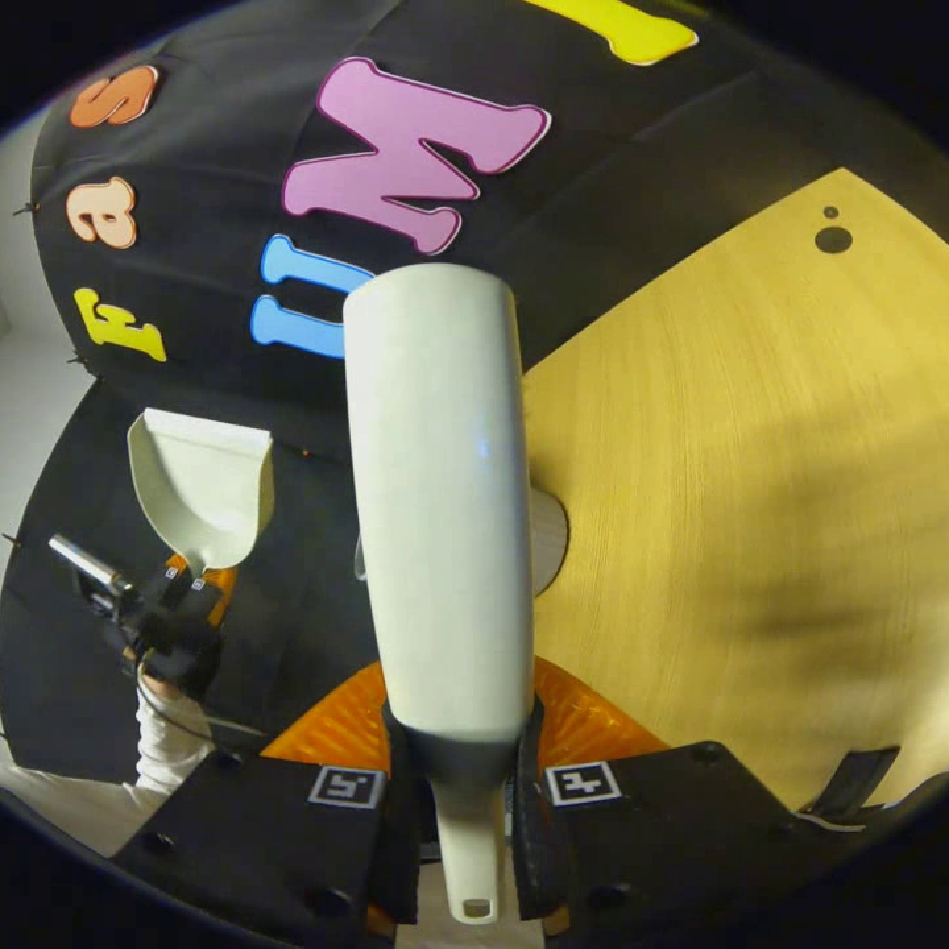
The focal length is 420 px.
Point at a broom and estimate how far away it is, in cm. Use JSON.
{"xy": [439, 501], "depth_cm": 7.9}
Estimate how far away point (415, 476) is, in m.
0.080
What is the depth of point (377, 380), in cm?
8.0
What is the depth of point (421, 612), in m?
0.083
